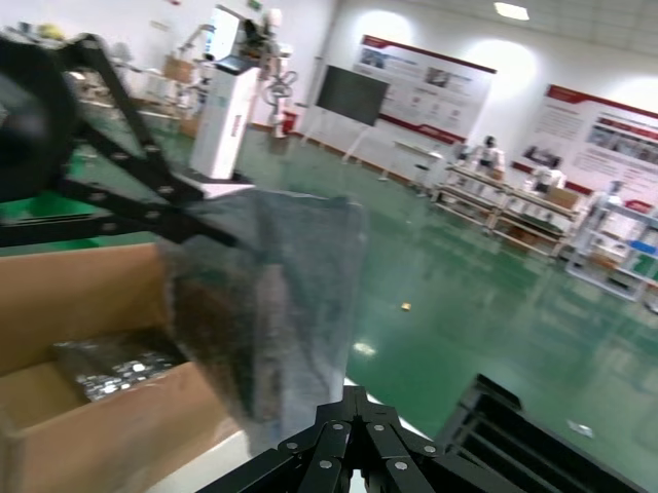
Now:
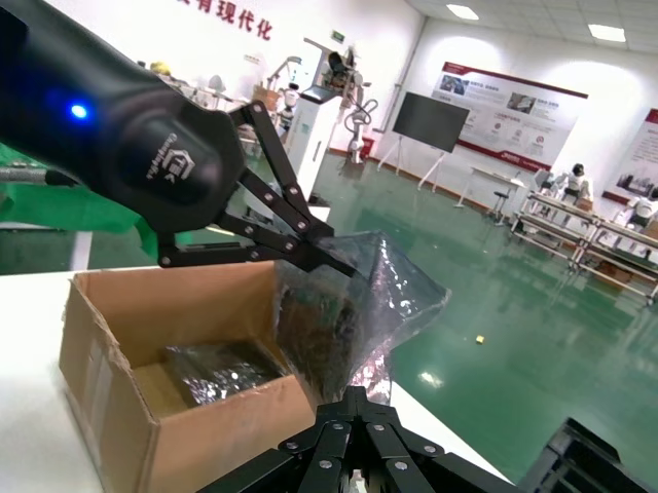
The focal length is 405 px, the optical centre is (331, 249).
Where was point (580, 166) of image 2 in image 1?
[491, 138]
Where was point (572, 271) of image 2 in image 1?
[487, 237]
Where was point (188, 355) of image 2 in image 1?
[83, 350]
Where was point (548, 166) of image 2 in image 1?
[463, 139]
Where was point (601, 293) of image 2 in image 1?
[512, 255]
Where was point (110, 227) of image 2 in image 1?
out of view
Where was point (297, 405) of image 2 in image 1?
[203, 393]
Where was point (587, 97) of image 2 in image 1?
[496, 72]
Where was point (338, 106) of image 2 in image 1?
[256, 77]
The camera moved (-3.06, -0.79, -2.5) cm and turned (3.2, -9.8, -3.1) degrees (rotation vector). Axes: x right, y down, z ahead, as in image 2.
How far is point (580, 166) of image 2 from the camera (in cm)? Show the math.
Match in image 1: (491, 138)
Lens distortion: small
Without the rotation = (491, 138) rotated by (-3.2, 9.8, 3.1) degrees = (581, 165)
Shift in x = 581 - 580 = 1 px, too small to triangulate
Depth: about 591.5 cm
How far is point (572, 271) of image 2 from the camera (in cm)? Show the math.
Match in image 1: (487, 237)
Lens distortion: small
Without the rotation = (487, 237) rotated by (-3.2, 9.8, 3.1) degrees = (573, 271)
Shift in x = 573 - 572 = 1 px, too small to triangulate
Depth: about 550.5 cm
